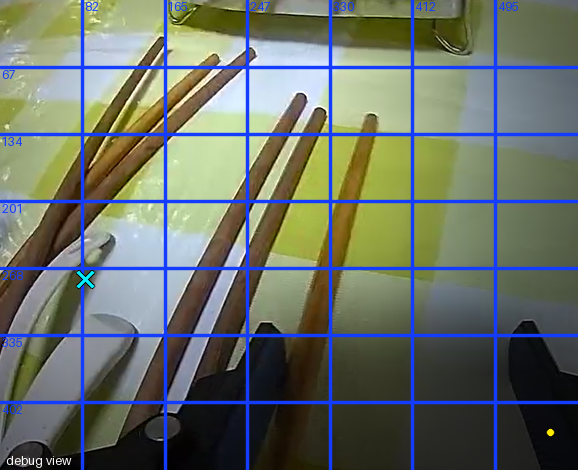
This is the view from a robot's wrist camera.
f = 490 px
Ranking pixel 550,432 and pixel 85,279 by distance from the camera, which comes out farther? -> pixel 85,279
